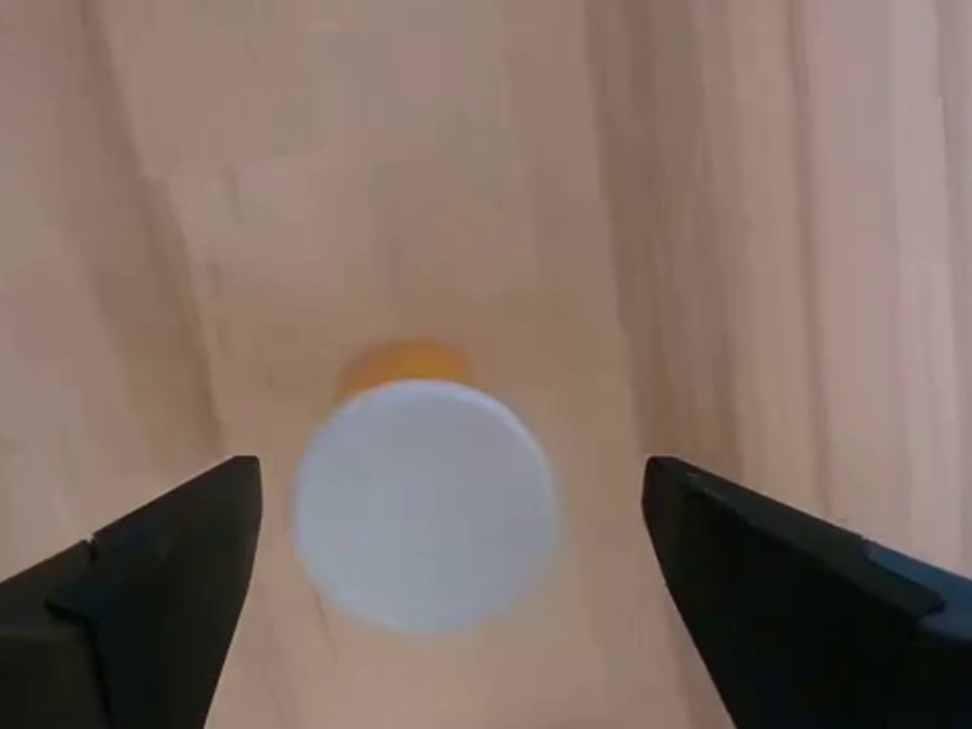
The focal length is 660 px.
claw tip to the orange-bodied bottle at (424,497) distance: 0.3 in
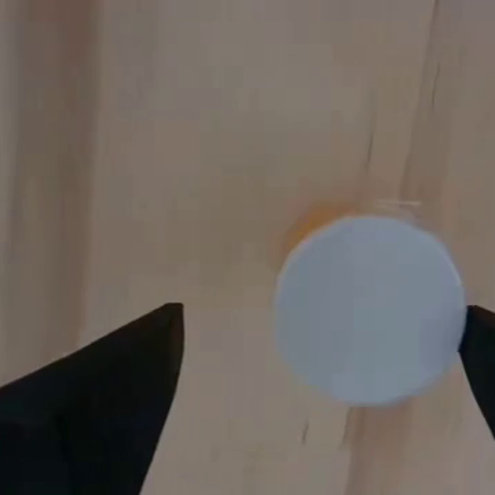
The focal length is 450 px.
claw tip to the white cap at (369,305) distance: 0.5 in
